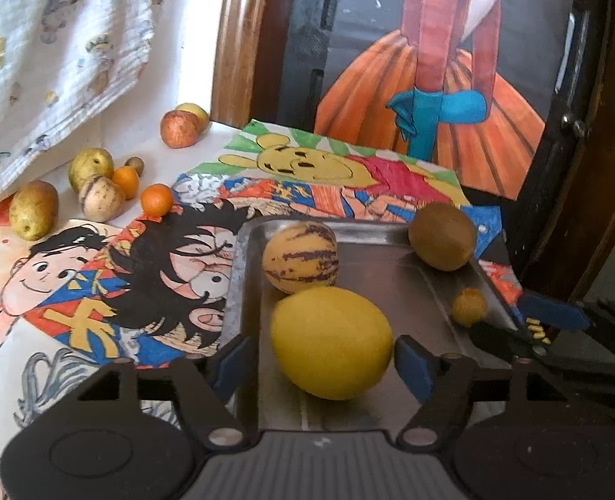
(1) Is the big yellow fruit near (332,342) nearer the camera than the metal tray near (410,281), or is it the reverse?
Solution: the big yellow fruit
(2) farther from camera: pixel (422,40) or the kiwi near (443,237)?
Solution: pixel (422,40)
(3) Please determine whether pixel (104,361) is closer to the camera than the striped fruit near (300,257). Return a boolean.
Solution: true
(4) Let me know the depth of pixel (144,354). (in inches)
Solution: approximately 6.4 inches
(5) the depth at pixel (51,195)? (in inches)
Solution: approximately 9.0 inches
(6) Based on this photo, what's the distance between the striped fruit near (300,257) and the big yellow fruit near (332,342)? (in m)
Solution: approximately 0.083 metres
